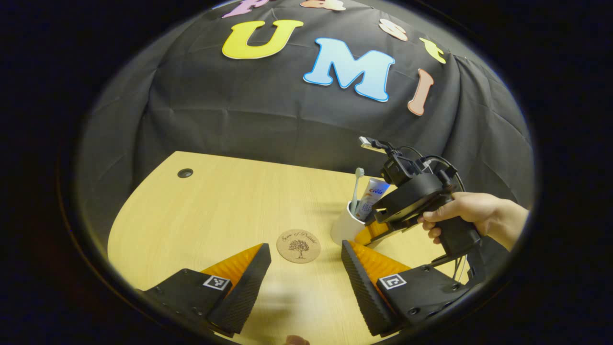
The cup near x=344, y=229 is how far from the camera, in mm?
From the viewpoint of this photo, the cup near x=344, y=229 is 330 millimeters away.
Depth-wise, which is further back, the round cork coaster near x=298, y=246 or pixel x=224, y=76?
Seen from the camera, of the round cork coaster near x=298, y=246 and pixel x=224, y=76 the further one is pixel x=224, y=76.
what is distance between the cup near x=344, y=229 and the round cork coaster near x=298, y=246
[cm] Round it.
Going straight from the cup near x=344, y=229 to the round cork coaster near x=298, y=246 covers 11 centimeters.
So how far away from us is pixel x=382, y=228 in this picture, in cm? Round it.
Looking through the camera, pixel x=382, y=228 is about 23 centimeters away.
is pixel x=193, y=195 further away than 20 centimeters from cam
Yes
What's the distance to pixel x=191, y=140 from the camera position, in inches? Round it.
The distance between the lens and pixel x=191, y=140 is 25 inches.
